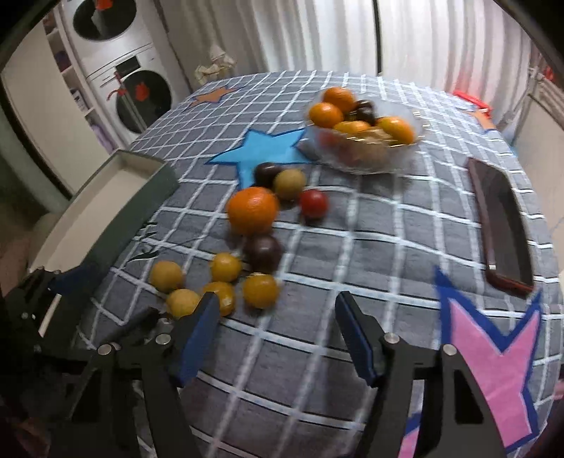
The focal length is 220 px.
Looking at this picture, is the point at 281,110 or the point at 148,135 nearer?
the point at 281,110

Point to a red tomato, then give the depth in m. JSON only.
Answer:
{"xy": [314, 203], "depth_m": 0.159}

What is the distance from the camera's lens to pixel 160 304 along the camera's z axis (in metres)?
0.152

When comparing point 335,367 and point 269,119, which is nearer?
point 335,367

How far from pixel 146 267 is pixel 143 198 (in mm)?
76

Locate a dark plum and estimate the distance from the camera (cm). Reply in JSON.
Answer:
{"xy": [263, 254], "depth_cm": 14.0}

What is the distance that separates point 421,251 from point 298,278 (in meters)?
0.094

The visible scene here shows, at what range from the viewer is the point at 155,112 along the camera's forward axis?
45.84 inches

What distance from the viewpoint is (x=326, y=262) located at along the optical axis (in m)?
0.147

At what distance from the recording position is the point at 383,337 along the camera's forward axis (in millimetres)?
70

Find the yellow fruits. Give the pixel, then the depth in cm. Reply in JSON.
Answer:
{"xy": [261, 291], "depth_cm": 12.8}

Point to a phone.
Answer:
(501,218)

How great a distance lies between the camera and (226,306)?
131 millimetres

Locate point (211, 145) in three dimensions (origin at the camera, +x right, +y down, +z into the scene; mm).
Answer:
(-90, -131, 268)

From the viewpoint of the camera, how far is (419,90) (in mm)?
308

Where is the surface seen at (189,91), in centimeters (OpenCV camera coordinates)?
(-82.7, -142.8, 157.7)

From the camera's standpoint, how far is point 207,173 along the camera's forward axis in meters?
0.230

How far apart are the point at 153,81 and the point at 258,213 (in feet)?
5.353

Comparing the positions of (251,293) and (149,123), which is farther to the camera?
(149,123)

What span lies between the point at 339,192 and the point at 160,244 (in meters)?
0.170

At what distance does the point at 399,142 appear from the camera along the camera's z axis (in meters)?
0.146
